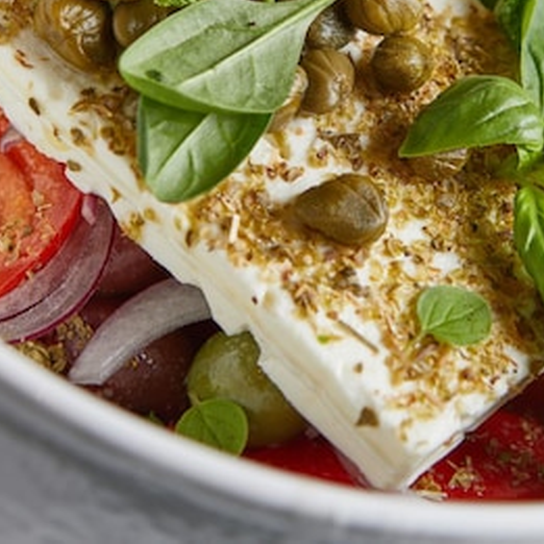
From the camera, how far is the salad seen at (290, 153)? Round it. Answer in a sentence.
The camera is 31 cm from the salad seen at (290, 153).
